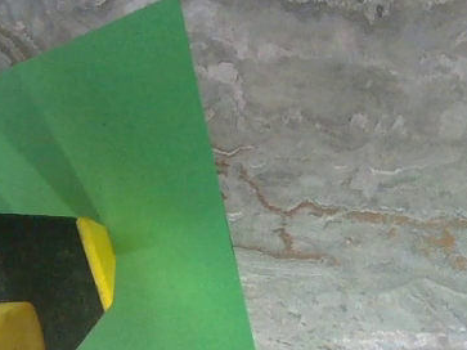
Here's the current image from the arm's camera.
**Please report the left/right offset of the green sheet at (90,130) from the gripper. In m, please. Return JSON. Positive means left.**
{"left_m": 0.081}

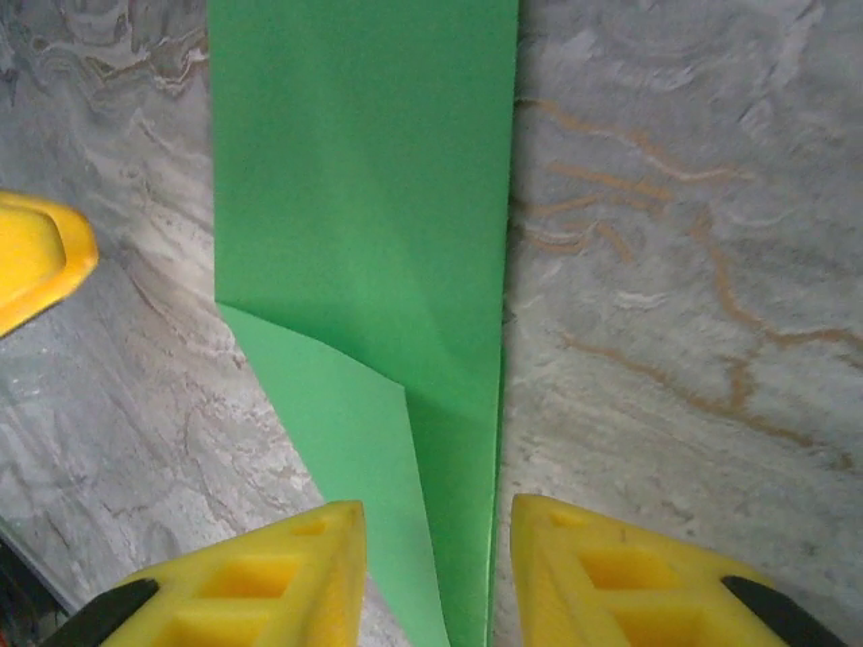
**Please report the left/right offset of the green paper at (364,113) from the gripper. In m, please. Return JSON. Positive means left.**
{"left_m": 0.016}

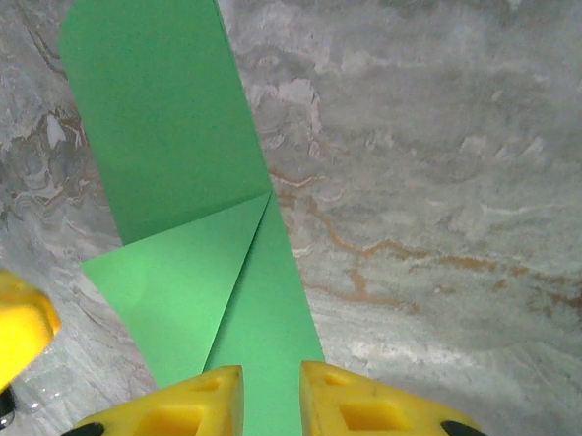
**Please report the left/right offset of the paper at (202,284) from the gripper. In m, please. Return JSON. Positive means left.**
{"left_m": 0.028}

